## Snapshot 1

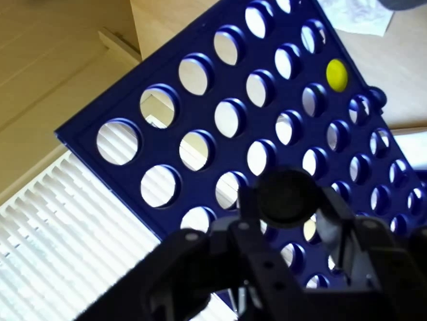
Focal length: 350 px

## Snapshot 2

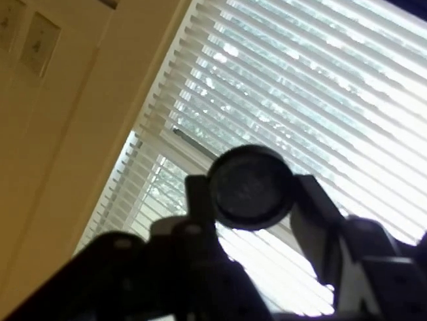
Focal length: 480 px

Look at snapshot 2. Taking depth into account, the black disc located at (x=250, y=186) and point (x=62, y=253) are 90.2 cm apart.
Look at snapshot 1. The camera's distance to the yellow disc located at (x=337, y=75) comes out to 28.0 cm.
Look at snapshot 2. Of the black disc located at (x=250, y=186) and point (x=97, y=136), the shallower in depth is the black disc located at (x=250, y=186).
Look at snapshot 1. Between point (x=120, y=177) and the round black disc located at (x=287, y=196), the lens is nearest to the round black disc located at (x=287, y=196).
